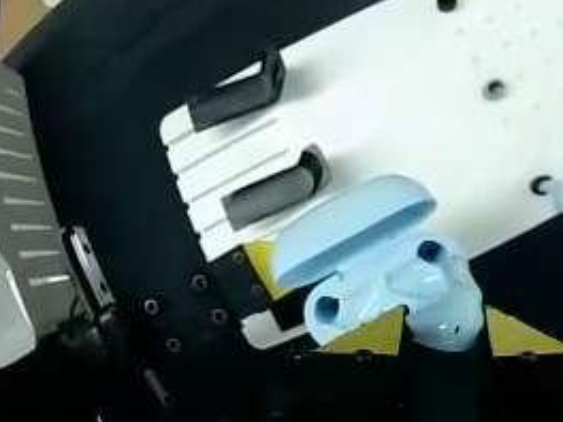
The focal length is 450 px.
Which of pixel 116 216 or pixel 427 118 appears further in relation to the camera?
pixel 116 216

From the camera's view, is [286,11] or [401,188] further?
[286,11]

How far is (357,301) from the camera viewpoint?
0.119 m

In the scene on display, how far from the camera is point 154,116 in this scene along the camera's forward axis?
0.307 meters

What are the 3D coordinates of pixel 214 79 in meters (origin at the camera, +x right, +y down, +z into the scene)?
(-0.048, -0.083, 0.290)

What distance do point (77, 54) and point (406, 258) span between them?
1.102ft

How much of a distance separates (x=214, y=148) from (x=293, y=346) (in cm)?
13.0

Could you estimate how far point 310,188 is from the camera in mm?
239

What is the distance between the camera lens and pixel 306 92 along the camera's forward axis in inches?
10.22

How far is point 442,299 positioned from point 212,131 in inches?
8.21

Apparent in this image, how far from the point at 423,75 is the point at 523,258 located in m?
0.122

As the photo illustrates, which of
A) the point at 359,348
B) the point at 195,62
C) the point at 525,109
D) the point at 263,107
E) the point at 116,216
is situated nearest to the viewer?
the point at 359,348

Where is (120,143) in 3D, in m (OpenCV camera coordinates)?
(-0.122, -0.043, 0.319)

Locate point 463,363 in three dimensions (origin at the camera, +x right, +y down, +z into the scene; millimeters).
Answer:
(102, 95, 244)

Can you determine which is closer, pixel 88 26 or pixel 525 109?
pixel 525 109

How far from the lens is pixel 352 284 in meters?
0.119

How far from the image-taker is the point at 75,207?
338 mm

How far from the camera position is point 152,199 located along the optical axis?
0.309m

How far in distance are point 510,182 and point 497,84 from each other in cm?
5.6

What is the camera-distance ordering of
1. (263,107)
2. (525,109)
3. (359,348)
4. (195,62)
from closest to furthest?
(359,348) < (525,109) < (263,107) < (195,62)

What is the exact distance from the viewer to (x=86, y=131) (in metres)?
0.332

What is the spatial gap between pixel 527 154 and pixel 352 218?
0.162 meters

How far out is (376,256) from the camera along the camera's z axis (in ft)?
0.380
